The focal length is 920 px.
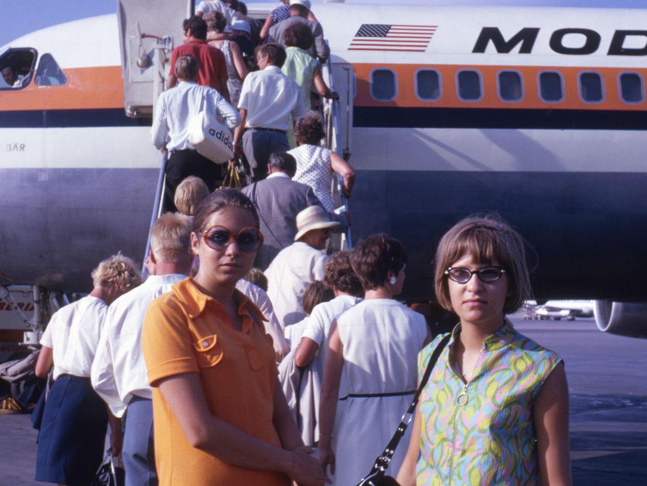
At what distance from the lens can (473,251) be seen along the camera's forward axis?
257cm

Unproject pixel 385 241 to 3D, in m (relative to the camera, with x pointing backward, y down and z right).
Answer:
(-4.27, -0.01, 0.29)

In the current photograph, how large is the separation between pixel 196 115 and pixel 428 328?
3.20m

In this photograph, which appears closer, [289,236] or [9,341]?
[289,236]

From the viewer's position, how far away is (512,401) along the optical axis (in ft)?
7.87

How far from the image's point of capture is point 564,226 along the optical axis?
10200 millimetres

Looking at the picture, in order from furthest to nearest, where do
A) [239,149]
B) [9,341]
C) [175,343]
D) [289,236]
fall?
[9,341] → [239,149] → [289,236] → [175,343]

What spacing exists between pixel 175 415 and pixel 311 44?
621cm

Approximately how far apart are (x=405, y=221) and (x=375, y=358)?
6.04 metres

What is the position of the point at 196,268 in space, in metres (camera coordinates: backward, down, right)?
(-4.41, 0.12, -0.61)

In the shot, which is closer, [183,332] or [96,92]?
[183,332]

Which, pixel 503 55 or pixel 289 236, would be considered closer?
pixel 289 236

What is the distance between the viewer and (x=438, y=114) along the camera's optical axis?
10.1 m

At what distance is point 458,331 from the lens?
8.87 ft

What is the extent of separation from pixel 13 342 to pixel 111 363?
9.90m

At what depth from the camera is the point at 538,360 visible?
2.43 meters

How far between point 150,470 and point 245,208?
1404 millimetres

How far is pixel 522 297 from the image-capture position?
103 inches

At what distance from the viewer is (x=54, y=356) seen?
5590 millimetres

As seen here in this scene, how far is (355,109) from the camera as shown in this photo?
32.9 feet

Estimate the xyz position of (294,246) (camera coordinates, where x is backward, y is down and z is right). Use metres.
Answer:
(-5.49, 0.02, -0.17)

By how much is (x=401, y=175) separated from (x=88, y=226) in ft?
11.3

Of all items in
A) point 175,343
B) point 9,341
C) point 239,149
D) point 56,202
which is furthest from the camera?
point 9,341
